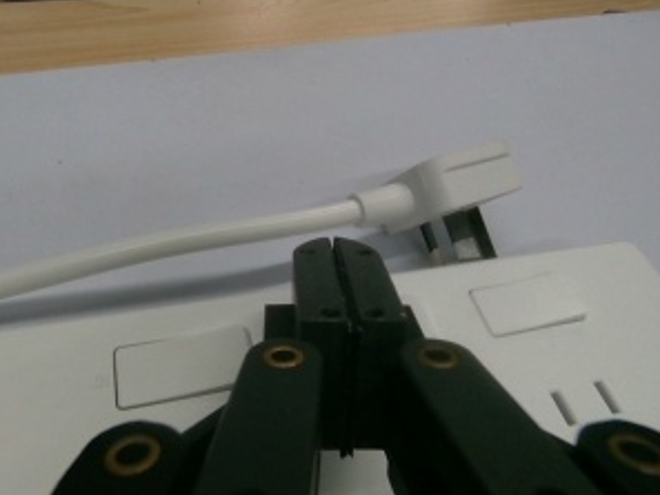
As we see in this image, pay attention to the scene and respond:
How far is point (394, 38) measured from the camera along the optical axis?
25.3 cm

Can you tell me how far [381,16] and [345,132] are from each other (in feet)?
0.496

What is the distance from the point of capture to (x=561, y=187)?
207 mm

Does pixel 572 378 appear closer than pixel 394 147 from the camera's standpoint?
Yes

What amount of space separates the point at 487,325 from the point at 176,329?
0.249 feet

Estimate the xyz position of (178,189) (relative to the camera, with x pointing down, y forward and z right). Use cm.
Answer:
(-2.0, 16.4, -5.3)

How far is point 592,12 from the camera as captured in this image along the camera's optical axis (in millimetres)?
377

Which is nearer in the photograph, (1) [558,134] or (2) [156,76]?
(2) [156,76]

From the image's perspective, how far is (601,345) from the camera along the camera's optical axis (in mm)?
129

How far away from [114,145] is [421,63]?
0.154 metres

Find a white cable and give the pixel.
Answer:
(90, 263)

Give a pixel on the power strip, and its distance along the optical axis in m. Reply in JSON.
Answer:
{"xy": [521, 354], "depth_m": 0.122}

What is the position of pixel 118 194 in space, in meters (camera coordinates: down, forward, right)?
(-0.018, 0.157, -0.072)

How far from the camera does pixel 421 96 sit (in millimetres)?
227

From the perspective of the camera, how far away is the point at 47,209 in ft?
0.484

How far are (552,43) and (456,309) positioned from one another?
22.5cm

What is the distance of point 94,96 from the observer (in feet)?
0.601

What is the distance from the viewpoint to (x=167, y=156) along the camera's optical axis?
0.172m

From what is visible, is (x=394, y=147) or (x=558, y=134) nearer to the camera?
(x=394, y=147)
